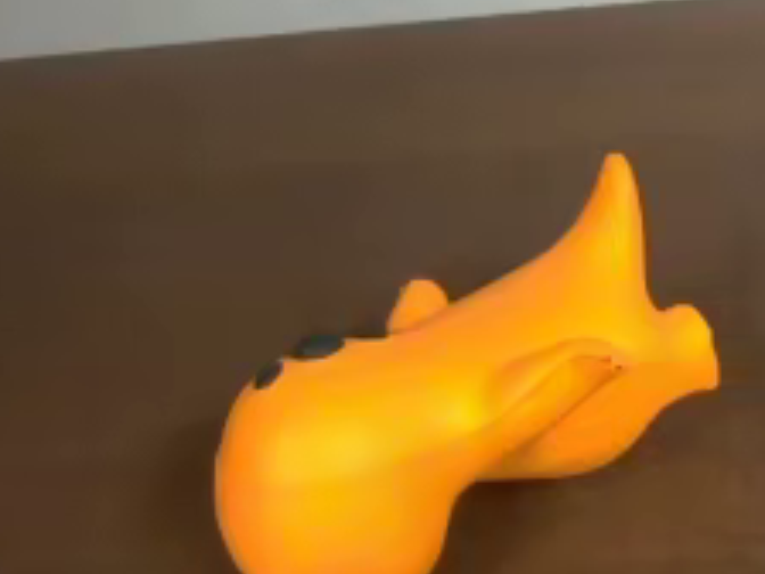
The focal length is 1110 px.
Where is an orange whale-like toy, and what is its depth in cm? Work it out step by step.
Position in the image: (513, 380)
Edge pixels: (229, 545), (646, 291)
Size in the image = sqrt((646 - 229)**2 + (545 - 291)**2) = 488 px
Actual size ~ 12.8 cm
Depth = focal length * actual size / size in the image = 1110 * 12.8 / 488 = 29.1 cm
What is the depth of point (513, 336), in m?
0.29
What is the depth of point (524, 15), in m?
0.63
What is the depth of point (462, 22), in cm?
62.9
